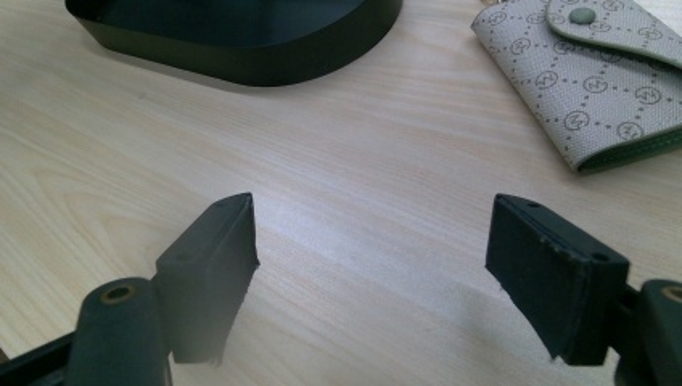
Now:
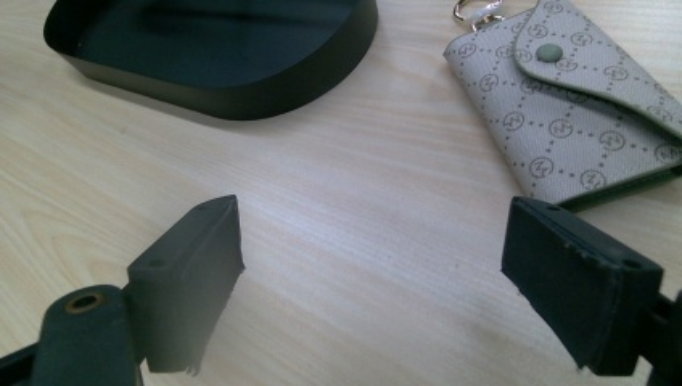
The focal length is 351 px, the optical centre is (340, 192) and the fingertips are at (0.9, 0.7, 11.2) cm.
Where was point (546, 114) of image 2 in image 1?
[580, 72]
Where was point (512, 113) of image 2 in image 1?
[544, 72]
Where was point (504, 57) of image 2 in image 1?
[535, 22]
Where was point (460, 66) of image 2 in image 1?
[490, 34]
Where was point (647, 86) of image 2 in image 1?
[681, 45]
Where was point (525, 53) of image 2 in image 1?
[557, 17]
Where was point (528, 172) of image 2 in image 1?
[562, 126]
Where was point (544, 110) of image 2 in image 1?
[578, 68]
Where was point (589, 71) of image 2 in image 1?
[623, 32]
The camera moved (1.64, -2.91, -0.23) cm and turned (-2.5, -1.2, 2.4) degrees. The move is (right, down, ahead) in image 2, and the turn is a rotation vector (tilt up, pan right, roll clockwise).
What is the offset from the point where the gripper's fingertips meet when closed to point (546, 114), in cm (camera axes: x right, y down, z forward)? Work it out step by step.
Match in image 1: (580, 72)
Lens distortion: small
Without the rotation = (580, 72) rotated by (2.5, 1.2, -2.4) degrees = (589, 42)
Parallax in y = 42 - 114 = -72 px
Pixels from centre = 42 - 192 = -150 px
Depth = (focal length * move down - pixels from centre * move ahead) / parallax = (351 * (-2.91) - (-150) * (-0.23)) / (-72) = (-1021.41 - 34.5) / (-72) = -1055.91 / (-72) = 14.7 cm
Right of the camera = (x - centre x) * depth / focal length = (546 - 340) * 14.7 / 351 = 8.6 cm
Down from the camera = (y - centre y) * depth / focal length = (114 - 192) * 14.7 / 351 = -3.3 cm
From the fingertips = (right, down, depth) - fingertips = (8.6, -3.3, 14.7) - (0.9, 0.7, 11.2) = (7.7, -4.0, 3.5) cm
Between the fingers? no
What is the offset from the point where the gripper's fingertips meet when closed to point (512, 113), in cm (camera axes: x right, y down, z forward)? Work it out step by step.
Match in image 1: (544, 72)
Lens distortion: small
Without the rotation = (544, 72) rotated by (2.5, 1.2, -2.4) degrees = (552, 44)
Parallax in y = 44 - 113 = -69 px
Pixels from centre = 44 - 192 = -148 px
Depth = (focal length * move down - pixels from centre * move ahead) / parallax = (351 * (-2.91) - (-148) * (-0.23)) / (-69) = (-1021.41 - 34.04) / (-69) = -1055.45 / (-69) = 15.3 cm
Right of the camera = (x - centre x) * depth / focal length = (512 - 340) * 15.3 / 351 = 7.5 cm
Down from the camera = (y - centre y) * depth / focal length = (113 - 192) * 15.3 / 351 = -3.4 cm
From the fingertips = (right, down, depth) - fingertips = (7.5, -3.4, 15.3) - (0.9, 0.7, 11.2) = (6.6, -4.1, 4.1) cm
Between the fingers? no
